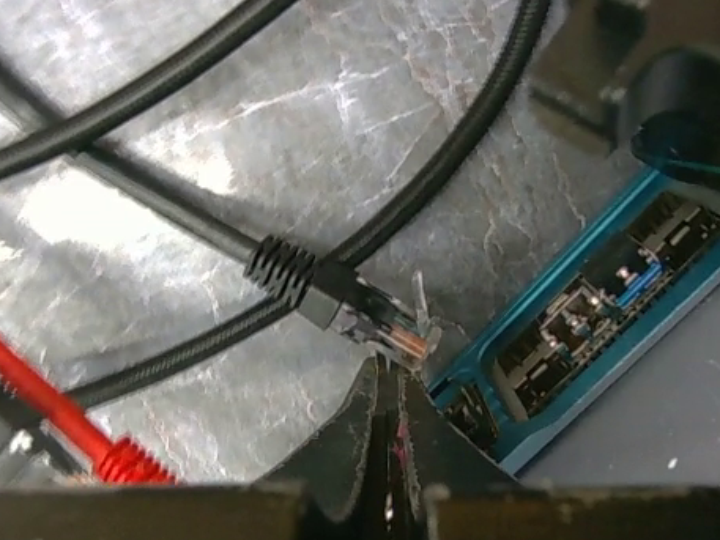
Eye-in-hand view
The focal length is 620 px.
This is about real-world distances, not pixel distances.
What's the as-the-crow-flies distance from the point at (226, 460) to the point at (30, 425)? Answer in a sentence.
I get 64 mm.

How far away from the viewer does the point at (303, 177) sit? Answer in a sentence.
That's 142 mm.

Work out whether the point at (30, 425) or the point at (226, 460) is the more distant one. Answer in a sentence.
The point at (226, 460) lies farther out.

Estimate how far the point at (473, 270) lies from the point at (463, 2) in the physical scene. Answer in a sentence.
It's about 62 mm.

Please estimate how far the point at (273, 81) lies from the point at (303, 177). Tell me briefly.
Best guess: 22 mm.

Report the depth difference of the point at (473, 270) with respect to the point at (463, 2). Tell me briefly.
23 mm.

